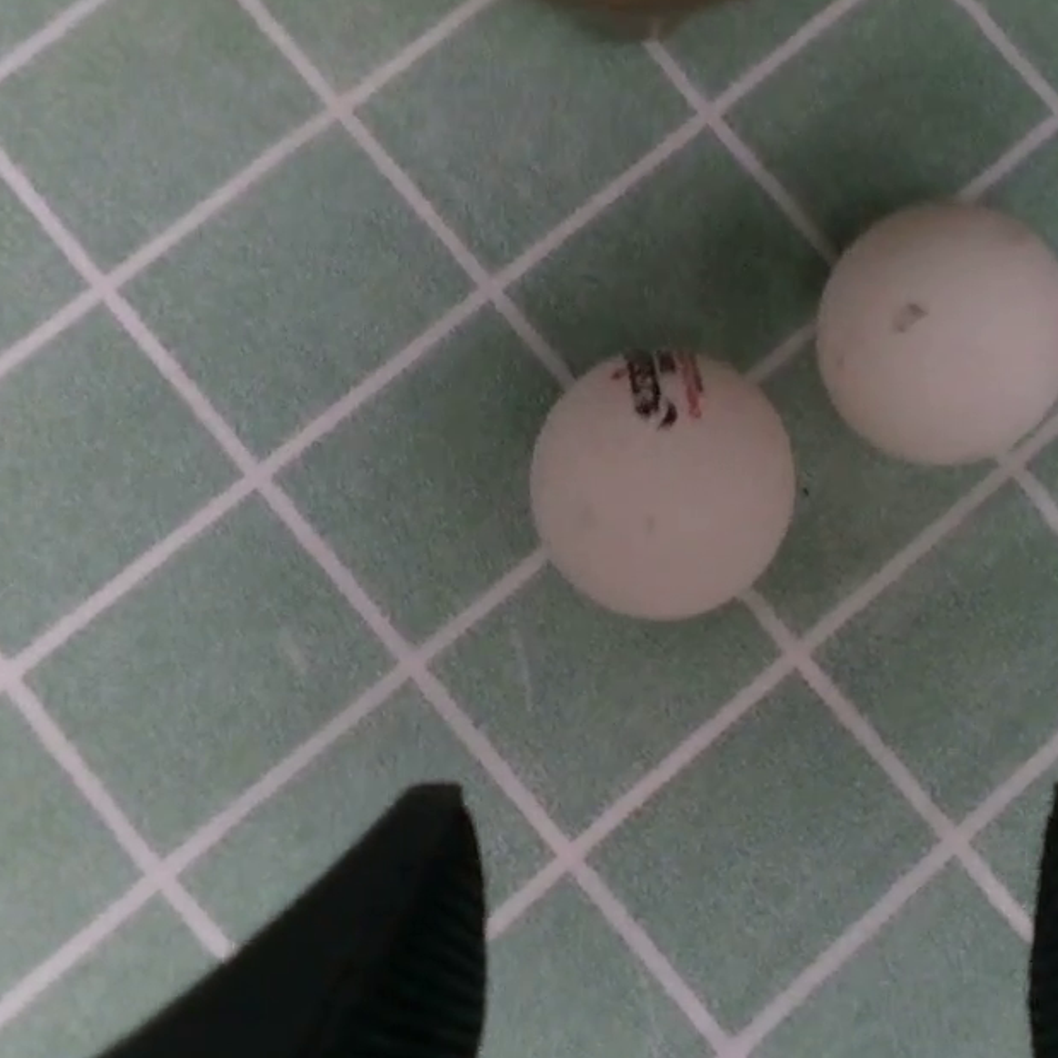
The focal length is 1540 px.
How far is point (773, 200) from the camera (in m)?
0.260
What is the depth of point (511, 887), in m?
0.240
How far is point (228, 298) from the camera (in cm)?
25.2
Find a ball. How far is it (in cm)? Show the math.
Position in the image: (660, 476)
Edges: (663, 352), (663, 619)
Size in the image = 619 - 352 = 267 px
Physical size ≈ 3.8 cm
Distance from the camera = focal length * physical size / size in the image = 1540 * 3.8 / 267 = 21.9 cm
